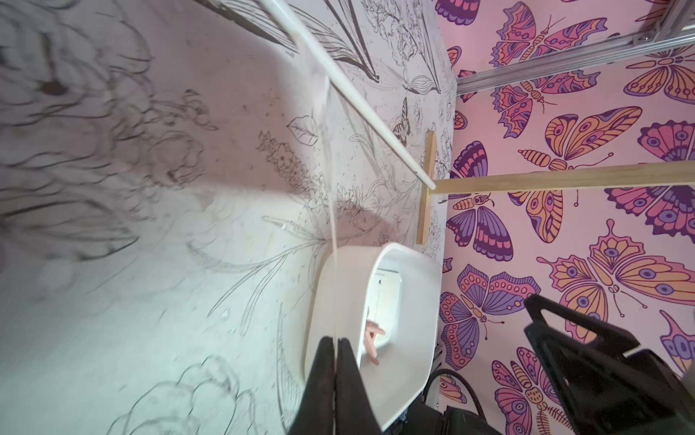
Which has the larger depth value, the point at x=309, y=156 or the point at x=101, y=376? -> the point at x=309, y=156
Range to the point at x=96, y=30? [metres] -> about 0.114 m
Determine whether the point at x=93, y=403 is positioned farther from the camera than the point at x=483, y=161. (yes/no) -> no
